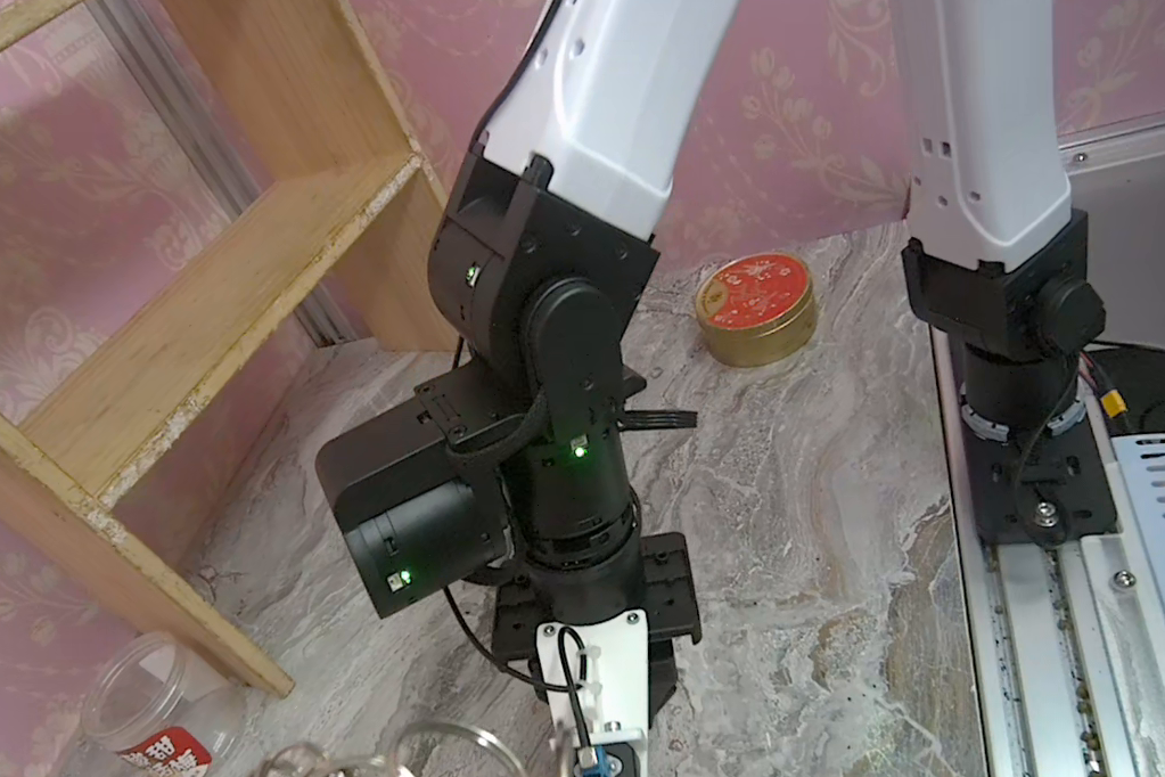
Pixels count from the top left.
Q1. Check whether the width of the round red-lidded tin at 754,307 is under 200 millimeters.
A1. Yes.

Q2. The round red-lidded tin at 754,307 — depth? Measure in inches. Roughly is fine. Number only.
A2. 25

